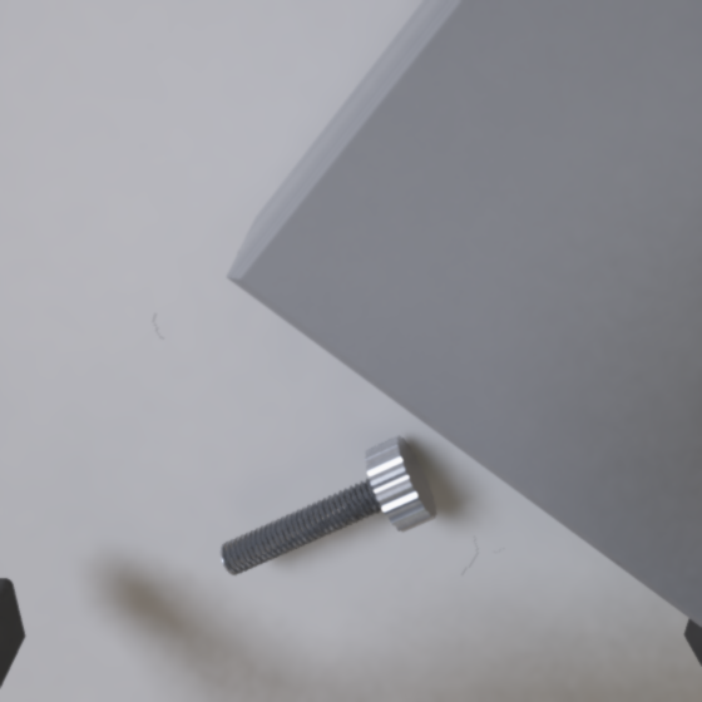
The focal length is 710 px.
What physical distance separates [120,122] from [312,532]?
6.9 cm

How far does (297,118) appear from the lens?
0.10 metres

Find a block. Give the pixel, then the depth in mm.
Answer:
(522, 257), 76 mm

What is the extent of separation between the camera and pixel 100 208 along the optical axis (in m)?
0.10

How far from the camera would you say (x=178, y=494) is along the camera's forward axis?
125 mm

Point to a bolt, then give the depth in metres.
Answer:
(325,517), 0.116 metres

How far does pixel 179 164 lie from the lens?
10.1 centimetres

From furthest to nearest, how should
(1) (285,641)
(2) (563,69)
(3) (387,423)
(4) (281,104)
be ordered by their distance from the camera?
(1) (285,641)
(3) (387,423)
(4) (281,104)
(2) (563,69)

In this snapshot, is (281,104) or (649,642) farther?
(649,642)

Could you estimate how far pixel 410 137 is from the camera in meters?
0.07

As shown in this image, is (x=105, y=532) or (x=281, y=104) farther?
(x=105, y=532)

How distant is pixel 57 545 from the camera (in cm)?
12.9

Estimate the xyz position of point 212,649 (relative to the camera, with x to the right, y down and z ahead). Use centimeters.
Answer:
(-2.7, 5.9, 14.0)

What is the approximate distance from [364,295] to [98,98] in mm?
50

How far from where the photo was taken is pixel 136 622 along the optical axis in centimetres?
13.7

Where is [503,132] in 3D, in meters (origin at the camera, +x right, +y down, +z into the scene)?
(0.015, -0.022, 0.071)

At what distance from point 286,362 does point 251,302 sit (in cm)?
1.1

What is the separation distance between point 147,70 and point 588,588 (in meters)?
0.12

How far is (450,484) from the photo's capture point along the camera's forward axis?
12.4 centimetres
